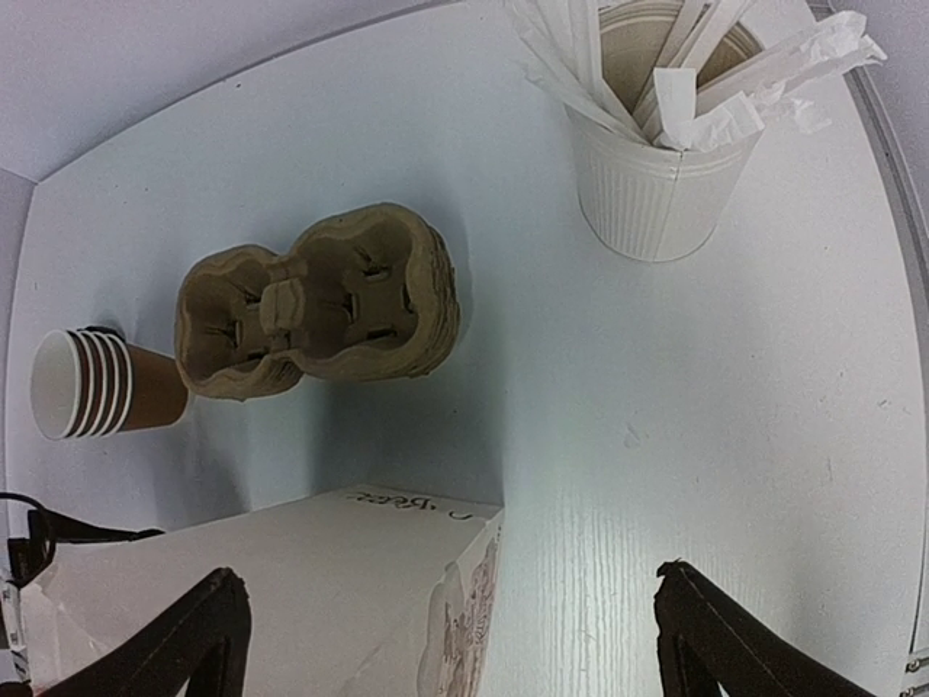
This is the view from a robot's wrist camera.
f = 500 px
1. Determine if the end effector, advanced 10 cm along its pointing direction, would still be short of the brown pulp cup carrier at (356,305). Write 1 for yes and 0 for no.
1
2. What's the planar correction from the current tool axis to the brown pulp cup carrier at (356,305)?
Left 6.3 cm, then down 3.5 cm
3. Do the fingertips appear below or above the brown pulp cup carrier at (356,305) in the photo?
Below
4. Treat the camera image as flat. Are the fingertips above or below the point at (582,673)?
Above
